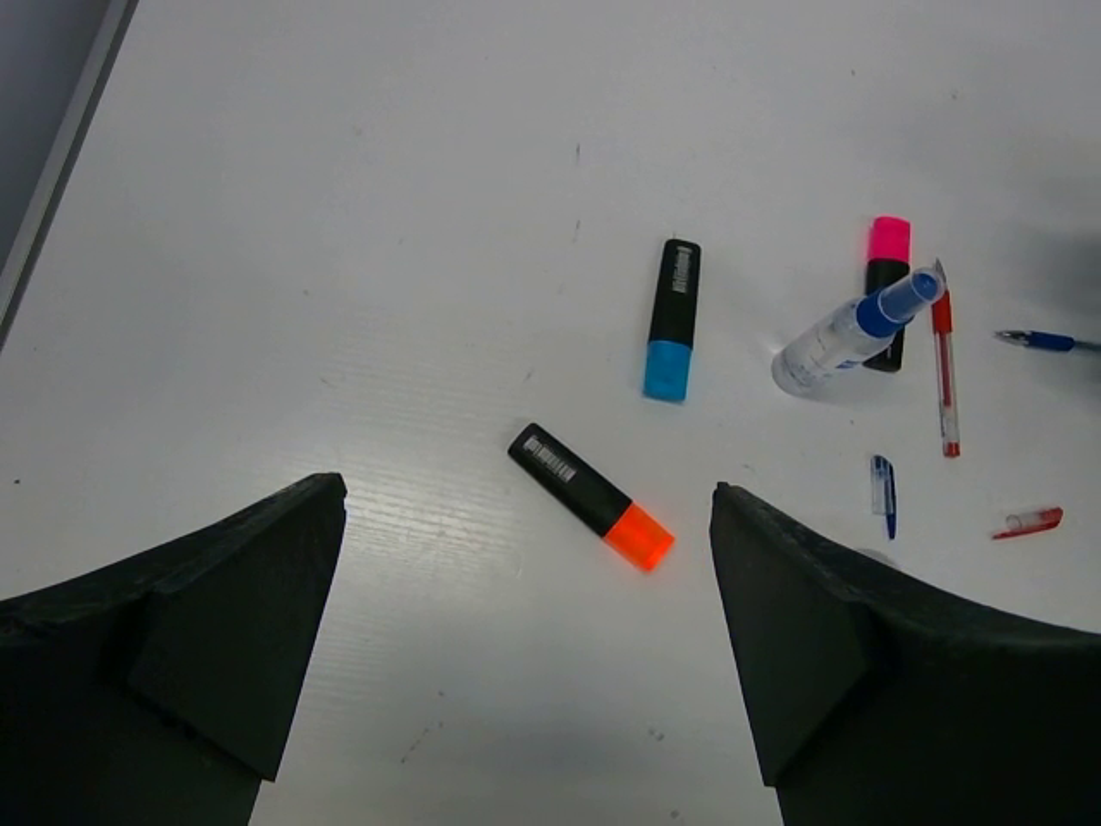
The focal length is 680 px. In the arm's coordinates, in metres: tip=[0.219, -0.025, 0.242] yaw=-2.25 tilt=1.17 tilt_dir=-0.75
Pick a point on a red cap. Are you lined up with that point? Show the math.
Red cap: at (888, 241)
Where the gripper would land, going straight down: (477, 565)
Offset right in the picture ≈ 0.261 m
Offset up in the picture ≈ 0.210 m
Picture right, in the arm's axes = (cos(yaw), sin(yaw)) = (cos(-2.25), sin(-2.25)) = (-0.628, -0.778)
Picture up, in the arm's axes = (-sin(yaw), cos(yaw)) = (0.778, -0.628)
Move = offset right × picture right + offset up × picture up = 0.261 × (-0.628, -0.778) + 0.210 × (0.778, -0.628) = (-0.001, -0.335) m
Target = tip + move = (0.219, -0.025) + (-0.001, -0.335) = (0.218, -0.360) m
Distance to move = √((-0.001)² + (-0.335)²) = 0.335 m
Lined up (within 0.02 m)? 0.335 ≥ 0.02, so no
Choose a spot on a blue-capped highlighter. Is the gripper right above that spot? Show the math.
Blue-capped highlighter: at (678, 279)
Where the gripper would land, going straight down: (477, 565)
Offset right in the picture ≈ 0.116 m
Offset up in the picture ≈ 0.172 m
Picture right, in the arm's axes = (cos(yaw), sin(yaw)) = (cos(-2.25), sin(-2.25)) = (-0.628, -0.778)
Picture up, in the arm's axes = (-sin(yaw), cos(yaw)) = (0.778, -0.628)
Move = offset right × picture right + offset up × picture up = 0.116 × (-0.628, -0.778) + 0.172 × (0.778, -0.628) = (0.061, -0.198) m
Target = tip + move = (0.219, -0.025) + (0.061, -0.198) = (0.280, -0.223) m
Distance to move = √(0.061² + (-0.198)²) = 0.207 m
Lined up (within 0.02 m)? 0.207 ≥ 0.02, so no
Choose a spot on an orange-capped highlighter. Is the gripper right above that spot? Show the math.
Orange-capped highlighter: at (594, 499)
Where the gripper would land, going straight down: (477, 565)
Offset right in the picture ≈ 0.062 m
Offset up in the picture ≈ 0.035 m
Picture right, in the arm's axes = (cos(yaw), sin(yaw)) = (cos(-2.25), sin(-2.25)) = (-0.628, -0.778)
Picture up, in the arm's axes = (-sin(yaw), cos(yaw)) = (0.778, -0.628)
Move = offset right × picture right + offset up × picture up = 0.062 × (-0.628, -0.778) + 0.035 × (0.778, -0.628) = (-0.012, -0.070) m
Target = tip + move = (0.219, -0.025) + (-0.012, -0.070) = (0.207, -0.095) m
Distance to move = √((-0.012)² + (-0.070)²) = 0.071 m
Lined up (within 0.02 m)? 0.071 ≥ 0.02, so no
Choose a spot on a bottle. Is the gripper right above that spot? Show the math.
Bottle: at (857, 331)
Where the gripper would land, going straight down: (477, 565)
Offset right in the picture ≈ 0.183 m
Offset up in the picture ≈ 0.111 m
Picture right, in the arm's axes = (cos(yaw), sin(yaw)) = (cos(-2.25), sin(-2.25)) = (-0.628, -0.778)
Picture up, in the arm's axes = (-sin(yaw), cos(yaw)) = (0.778, -0.628)
Move = offset right × picture right + offset up × picture up = 0.183 × (-0.628, -0.778) + 0.111 × (0.778, -0.628) = (-0.029, -0.212) m
Target = tip + move = (0.219, -0.025) + (-0.029, -0.212) = (0.190, -0.237) m
Distance to move = √((-0.029)² + (-0.212)²) = 0.214 m
Lined up (within 0.02 m)? 0.214 ≥ 0.02, so no
